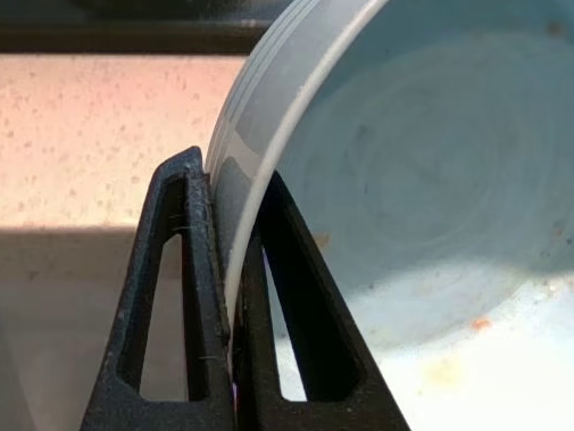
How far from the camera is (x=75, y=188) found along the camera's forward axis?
301mm

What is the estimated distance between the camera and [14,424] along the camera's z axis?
3.418 feet

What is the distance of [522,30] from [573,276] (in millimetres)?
72

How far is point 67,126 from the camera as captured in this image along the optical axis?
0.324 meters

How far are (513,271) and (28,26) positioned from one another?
244 millimetres

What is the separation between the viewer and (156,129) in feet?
1.084

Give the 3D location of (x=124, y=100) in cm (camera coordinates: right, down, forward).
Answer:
(-7.7, -5.4, 34.0)

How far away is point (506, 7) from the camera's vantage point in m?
0.194

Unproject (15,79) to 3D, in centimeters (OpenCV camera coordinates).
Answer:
(-13.1, -6.6, 33.9)

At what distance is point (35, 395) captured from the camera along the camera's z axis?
1.078 metres

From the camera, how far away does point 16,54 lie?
0.351m

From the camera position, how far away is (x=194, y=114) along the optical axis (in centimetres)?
34.0

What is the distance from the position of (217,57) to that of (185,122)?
49mm

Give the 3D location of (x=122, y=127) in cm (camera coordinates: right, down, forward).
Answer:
(-7.5, -4.0, 32.8)

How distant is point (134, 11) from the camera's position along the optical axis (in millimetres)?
376
